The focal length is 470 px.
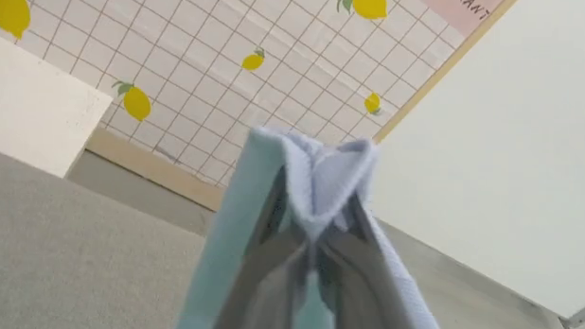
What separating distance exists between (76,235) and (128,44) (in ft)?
1.753

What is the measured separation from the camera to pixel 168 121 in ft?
2.952

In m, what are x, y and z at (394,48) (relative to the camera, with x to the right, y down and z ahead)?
(0.184, -0.211, 0.822)

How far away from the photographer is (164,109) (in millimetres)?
883

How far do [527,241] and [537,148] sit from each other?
356 millimetres

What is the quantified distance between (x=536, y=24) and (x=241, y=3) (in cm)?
65.3

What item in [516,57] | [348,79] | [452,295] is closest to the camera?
[348,79]

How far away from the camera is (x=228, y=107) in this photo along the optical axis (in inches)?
34.83

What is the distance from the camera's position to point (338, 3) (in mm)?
770

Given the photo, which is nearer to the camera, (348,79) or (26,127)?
(26,127)

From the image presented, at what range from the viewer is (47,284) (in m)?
0.312

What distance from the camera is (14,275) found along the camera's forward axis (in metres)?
0.302

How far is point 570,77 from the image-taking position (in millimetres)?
1059

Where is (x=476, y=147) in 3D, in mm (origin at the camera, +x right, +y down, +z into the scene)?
(473, -45, 1179)

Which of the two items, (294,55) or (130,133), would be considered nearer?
(294,55)

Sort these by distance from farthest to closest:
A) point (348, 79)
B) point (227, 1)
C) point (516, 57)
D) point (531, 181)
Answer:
point (531, 181)
point (516, 57)
point (348, 79)
point (227, 1)

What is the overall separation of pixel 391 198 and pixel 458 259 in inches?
13.98

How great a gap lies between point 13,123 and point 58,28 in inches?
7.73

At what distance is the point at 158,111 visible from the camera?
0.886 metres

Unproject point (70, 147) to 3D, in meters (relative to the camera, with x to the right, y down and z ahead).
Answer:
(-0.347, -0.027, 0.719)

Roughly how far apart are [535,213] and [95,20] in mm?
1234

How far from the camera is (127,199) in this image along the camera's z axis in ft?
3.024

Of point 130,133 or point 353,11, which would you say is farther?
point 130,133
